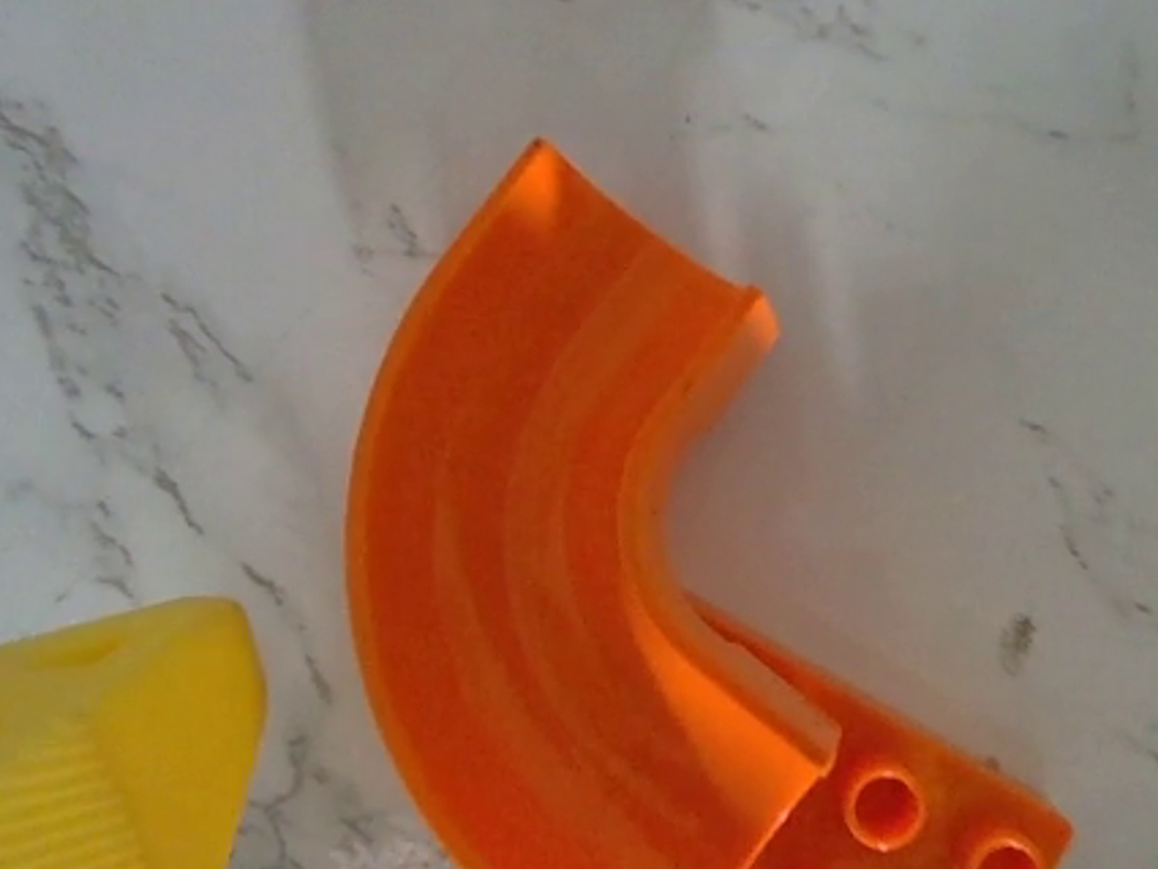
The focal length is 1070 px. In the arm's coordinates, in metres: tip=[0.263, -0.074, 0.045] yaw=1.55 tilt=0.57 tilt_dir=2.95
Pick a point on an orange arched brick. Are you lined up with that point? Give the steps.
Orange arched brick: at (494, 630)
Spot straight below the gripper: (708, 629)
Gap right in the picture ≈ -0.021 m
Gap up in the picture ≈ -0.001 m
Picture right, in the arm's axes = (cos(yaw), sin(yaw)) = (cos(1.55), sin(1.55)) = (0.021, 1.000)
Picture up, in the arm's axes = (-sin(yaw), cos(yaw)) = (-1.000, 0.021)
Move = gap right * picture right + gap up * picture up = -0.021 * (0.021, 1.000) + (-0.001) * (-1.000, 0.021) = (0.001, -0.021) m
New position = tip + move = (0.263, -0.074) + (0.001, -0.021) = (0.264, -0.095) m
Length of the move = sqrt(0.001^2 + (-0.021)^2) = 0.021 m
Lined up (within 0.02 m)? 0.021 >= 0.02, so no
